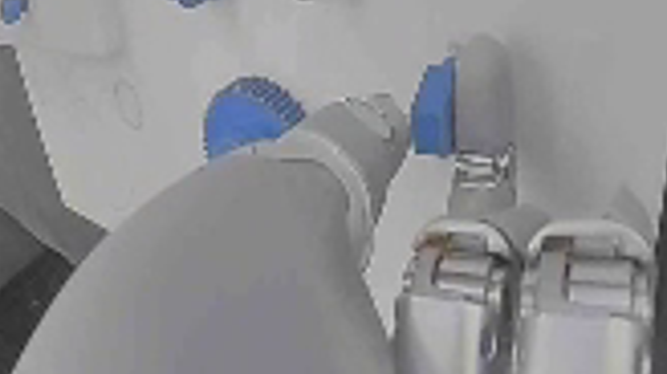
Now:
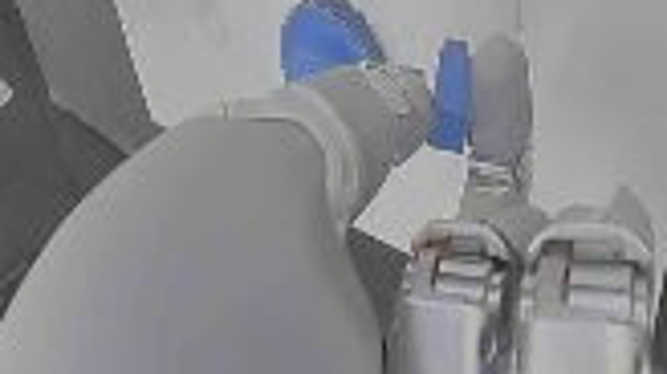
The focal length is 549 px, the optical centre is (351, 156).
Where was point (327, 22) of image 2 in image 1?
[256, 107]
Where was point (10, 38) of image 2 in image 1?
out of view
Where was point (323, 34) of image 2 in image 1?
[252, 120]
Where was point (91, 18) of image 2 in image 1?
out of view
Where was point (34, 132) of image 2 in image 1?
out of view
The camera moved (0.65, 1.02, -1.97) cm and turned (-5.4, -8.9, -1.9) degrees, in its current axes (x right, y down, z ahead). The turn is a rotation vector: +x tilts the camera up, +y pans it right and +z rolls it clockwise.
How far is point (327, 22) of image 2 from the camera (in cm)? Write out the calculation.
In image 1: (256, 107)
Lens distortion: too large to triangulate
Depth ~ 22.3 cm
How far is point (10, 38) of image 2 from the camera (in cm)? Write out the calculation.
In image 1: out of view, so can't triangulate
Depth ~ 111.2 cm
